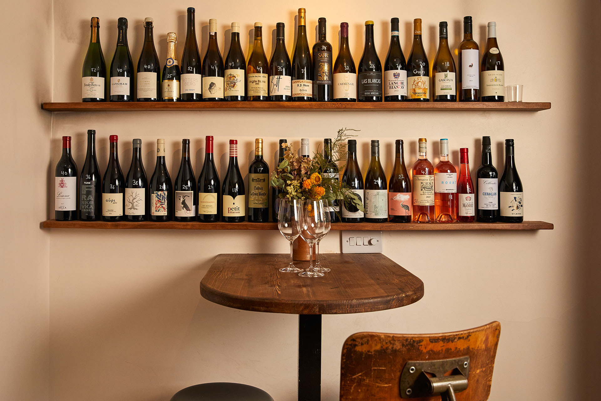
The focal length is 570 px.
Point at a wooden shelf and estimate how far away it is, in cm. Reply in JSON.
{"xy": [273, 227], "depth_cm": 201.2}
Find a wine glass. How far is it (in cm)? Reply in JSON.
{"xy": [311, 229], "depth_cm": 169.6}
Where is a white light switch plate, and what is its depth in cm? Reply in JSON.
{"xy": [361, 242], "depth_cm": 212.4}
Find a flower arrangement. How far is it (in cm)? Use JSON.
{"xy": [312, 176], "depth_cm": 178.6}
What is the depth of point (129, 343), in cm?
214.7
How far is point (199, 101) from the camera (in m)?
2.022
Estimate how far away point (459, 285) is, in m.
2.156
